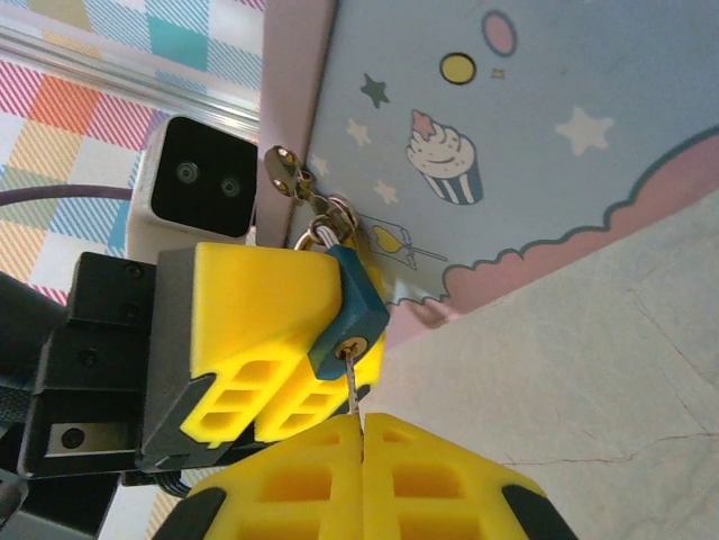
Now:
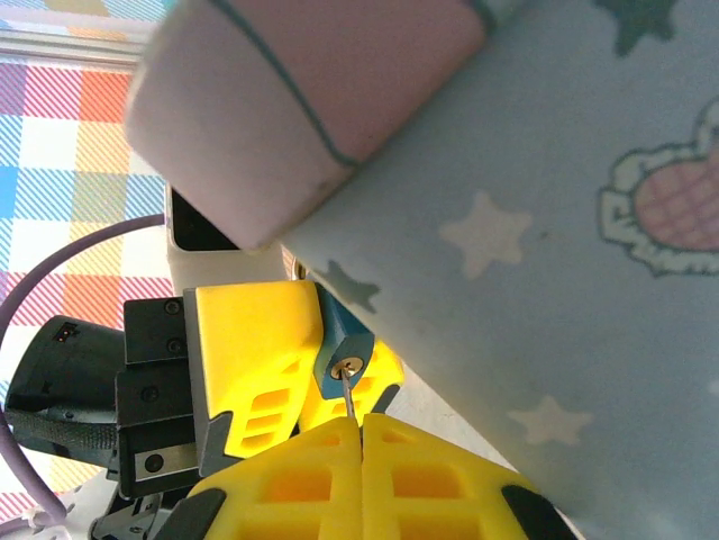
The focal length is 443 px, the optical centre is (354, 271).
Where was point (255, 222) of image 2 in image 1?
moved
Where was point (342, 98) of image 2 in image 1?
out of view
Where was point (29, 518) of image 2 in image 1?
out of view
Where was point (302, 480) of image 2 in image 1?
moved
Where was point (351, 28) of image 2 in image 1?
out of view
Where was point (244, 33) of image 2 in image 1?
out of view
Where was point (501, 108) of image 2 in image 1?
out of view
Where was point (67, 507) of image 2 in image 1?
out of view
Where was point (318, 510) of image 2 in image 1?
on the gripper
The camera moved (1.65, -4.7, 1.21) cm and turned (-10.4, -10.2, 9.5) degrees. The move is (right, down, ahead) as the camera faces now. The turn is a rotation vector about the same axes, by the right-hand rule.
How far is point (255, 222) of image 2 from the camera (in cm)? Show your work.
In image 1: it moved, so can't triangulate
Depth by eye ≈ 5.3 cm
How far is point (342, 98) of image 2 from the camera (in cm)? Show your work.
In image 1: out of view, so can't triangulate
Depth by eye ≈ 4.4 cm
